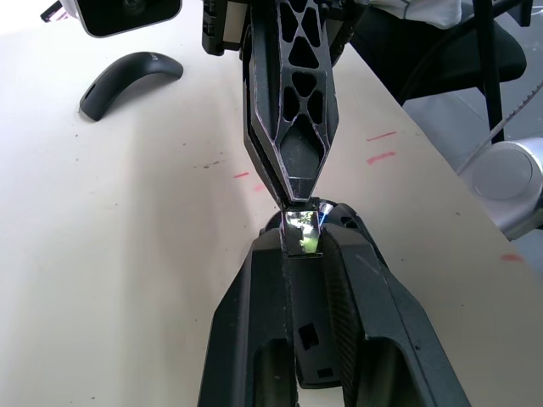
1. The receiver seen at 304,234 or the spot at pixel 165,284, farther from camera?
the spot at pixel 165,284
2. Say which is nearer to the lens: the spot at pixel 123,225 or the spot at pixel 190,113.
the spot at pixel 123,225
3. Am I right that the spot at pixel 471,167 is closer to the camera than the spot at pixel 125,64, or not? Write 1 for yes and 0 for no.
0
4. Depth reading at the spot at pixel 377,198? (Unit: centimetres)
21.1 cm
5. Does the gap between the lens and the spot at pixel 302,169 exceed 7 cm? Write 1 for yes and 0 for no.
1
